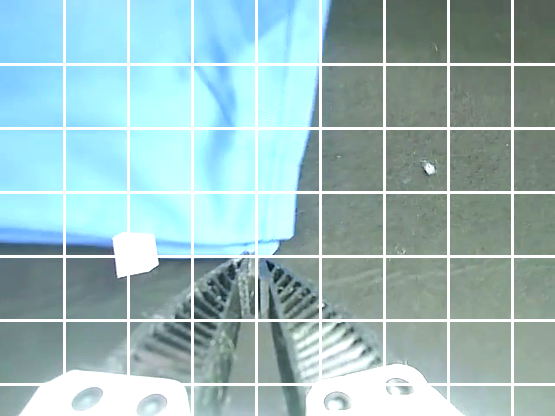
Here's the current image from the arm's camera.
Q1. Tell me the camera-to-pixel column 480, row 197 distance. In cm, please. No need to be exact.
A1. Pixel column 480, row 197 appears at a camera distance of 26 centimeters.

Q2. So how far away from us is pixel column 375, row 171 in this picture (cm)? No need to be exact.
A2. The range from the camera to pixel column 375, row 171 is 24 centimeters.

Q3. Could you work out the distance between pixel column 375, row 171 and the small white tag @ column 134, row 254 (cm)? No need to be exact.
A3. Between pixel column 375, row 171 and the small white tag @ column 134, row 254, the distance is 15 centimeters.

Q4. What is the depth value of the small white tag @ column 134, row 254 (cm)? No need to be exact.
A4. The depth of the small white tag @ column 134, row 254 is 19 centimeters.

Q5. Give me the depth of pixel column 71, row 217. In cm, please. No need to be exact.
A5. The distance from the camera to pixel column 71, row 217 is 18 centimeters.

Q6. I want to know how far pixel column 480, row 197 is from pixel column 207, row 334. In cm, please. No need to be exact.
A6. The distance of pixel column 480, row 197 from pixel column 207, row 334 is about 23 centimeters.

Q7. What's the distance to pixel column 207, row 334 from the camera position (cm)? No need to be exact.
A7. The camera sees pixel column 207, row 334 at a depth of 9 centimeters.

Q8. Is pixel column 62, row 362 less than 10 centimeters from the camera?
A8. Nope

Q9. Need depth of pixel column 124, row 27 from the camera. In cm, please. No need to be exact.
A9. In this image, the depth of pixel column 124, row 27 is roughly 19 centimeters.

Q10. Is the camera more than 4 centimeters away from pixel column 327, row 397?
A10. Yep

